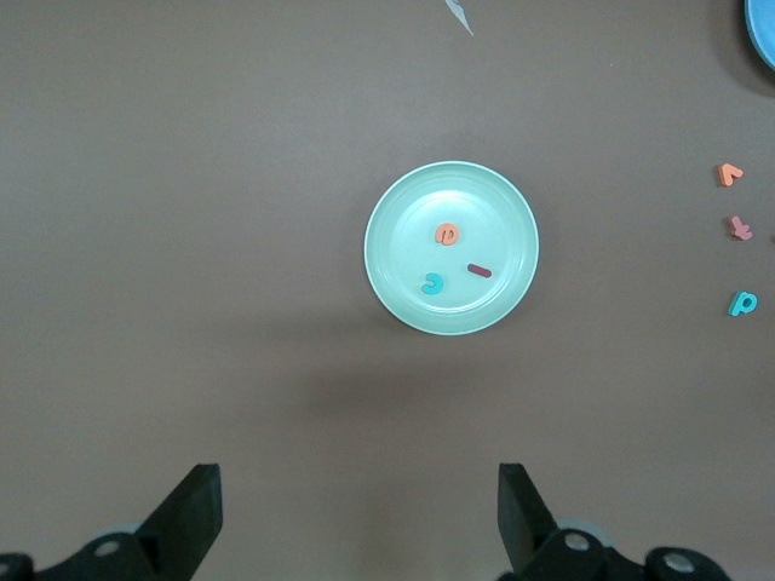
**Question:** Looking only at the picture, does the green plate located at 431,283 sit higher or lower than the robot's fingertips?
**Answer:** Higher

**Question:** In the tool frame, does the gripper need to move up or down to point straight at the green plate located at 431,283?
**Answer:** Up

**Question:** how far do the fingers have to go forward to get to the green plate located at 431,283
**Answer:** 15.5 in

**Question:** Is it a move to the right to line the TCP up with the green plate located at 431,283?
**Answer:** Yes

